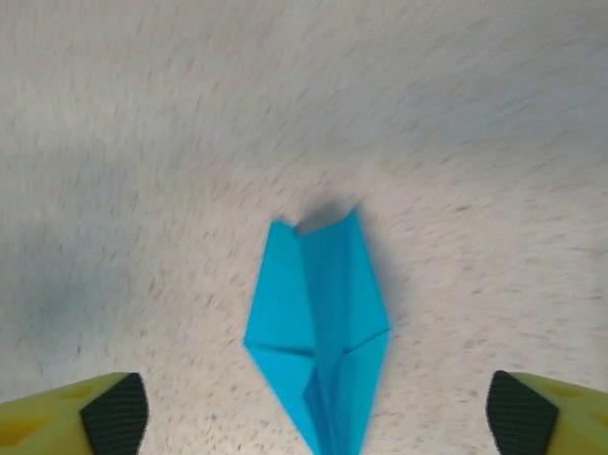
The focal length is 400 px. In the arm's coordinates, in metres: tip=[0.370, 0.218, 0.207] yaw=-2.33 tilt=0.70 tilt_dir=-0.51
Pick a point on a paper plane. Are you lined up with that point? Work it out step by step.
Paper plane: at (317, 325)
Where the gripper would land if lowered straight down: (372, 353)
Gap right in the image: about -0.038 m
Gap up in the image: about 0.019 m
Image right, in the arm's axes = (cos(yaw), sin(yaw)) = (cos(-2.33), sin(-2.33)) = (-0.688, -0.725)
Image up, in the arm's axes = (-sin(yaw), cos(yaw)) = (0.725, -0.688)
Move = gap right * image right + gap up * image up = -0.038 * (-0.688, -0.725) + 0.019 * (0.725, -0.688) = (0.040, 0.014) m
New position = tip + move = (0.370, 0.218) + (0.040, 0.014) = (0.410, 0.232) m
Distance to move = sqrt(0.040^2 + 0.014^2) = 0.042 m
Lined up (within 0.02 m)? 0.042 >= 0.02, so no
